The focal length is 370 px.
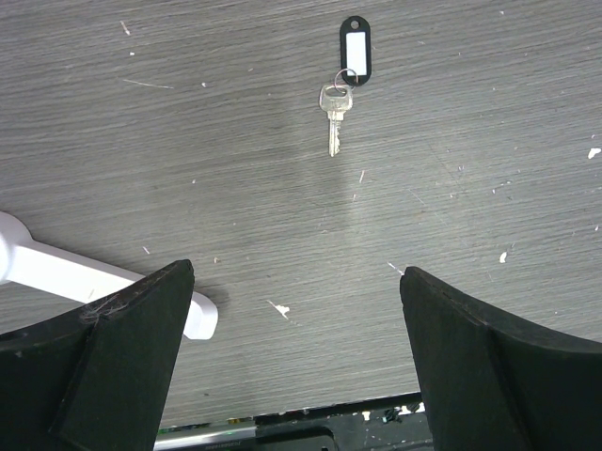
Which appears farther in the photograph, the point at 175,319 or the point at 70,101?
the point at 70,101

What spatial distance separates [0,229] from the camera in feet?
0.890

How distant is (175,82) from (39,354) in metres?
0.251

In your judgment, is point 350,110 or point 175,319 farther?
point 350,110

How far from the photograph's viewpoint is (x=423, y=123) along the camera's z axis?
0.920ft

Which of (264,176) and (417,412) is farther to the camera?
(417,412)

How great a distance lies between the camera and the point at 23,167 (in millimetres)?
283

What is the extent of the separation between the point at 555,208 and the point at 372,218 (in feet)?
0.492

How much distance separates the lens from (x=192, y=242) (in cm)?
29.7

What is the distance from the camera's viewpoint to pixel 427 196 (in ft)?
0.959

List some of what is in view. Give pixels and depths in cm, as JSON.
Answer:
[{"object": "black tag", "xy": [354, 52], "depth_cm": 26.7}, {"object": "silvery key", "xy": [334, 113], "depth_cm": 27.7}]

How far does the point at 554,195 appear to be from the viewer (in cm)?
29.3

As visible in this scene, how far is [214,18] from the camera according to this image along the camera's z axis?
0.862 feet

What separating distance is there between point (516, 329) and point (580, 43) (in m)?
0.293

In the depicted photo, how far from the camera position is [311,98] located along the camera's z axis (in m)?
0.275

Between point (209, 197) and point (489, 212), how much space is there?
0.225 m

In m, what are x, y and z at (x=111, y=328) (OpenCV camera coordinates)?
(-0.044, 0.023, 0.085)

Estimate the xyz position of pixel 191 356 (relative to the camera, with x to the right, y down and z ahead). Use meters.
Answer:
(-0.095, 0.112, 0.318)
